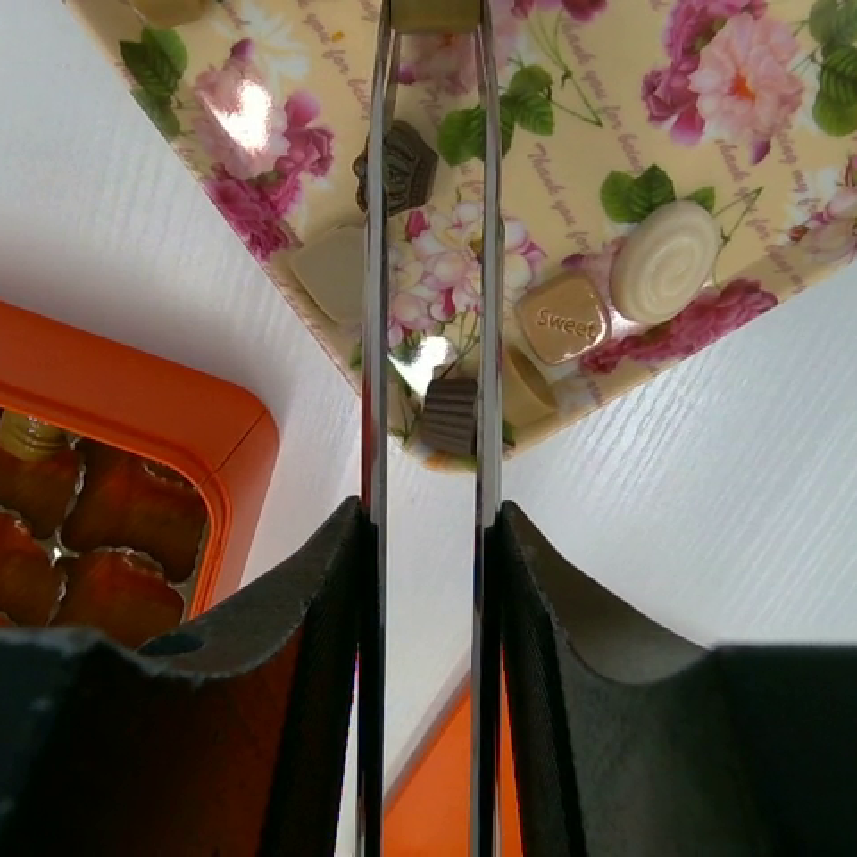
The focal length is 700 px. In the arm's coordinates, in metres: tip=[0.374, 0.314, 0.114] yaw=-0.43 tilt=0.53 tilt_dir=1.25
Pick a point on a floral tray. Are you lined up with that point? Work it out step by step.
Floral tray: at (729, 108)
Where the gripper would land: (450, 404)
Gap right in the picture ≈ 0.078 m
Gap up in the picture ≈ 0.087 m
Picture right, in the arm's axes = (cos(yaw), sin(yaw)) = (cos(-0.43), sin(-0.43)) = (0.909, -0.417)
Picture up, in the arm's axes = (-sin(yaw), cos(yaw)) = (0.417, 0.909)
Move = gap right × picture right + gap up × picture up = 0.078 × (0.909, -0.417) + 0.087 × (0.417, 0.909) = (0.107, 0.047) m
Goal = tip + move = (0.374, 0.314) + (0.107, 0.047) = (0.481, 0.361) m
Length of the move = √(0.107² + 0.047²) = 0.117 m
Lined up (within 0.02 m)? 0.117 ≥ 0.02, so no
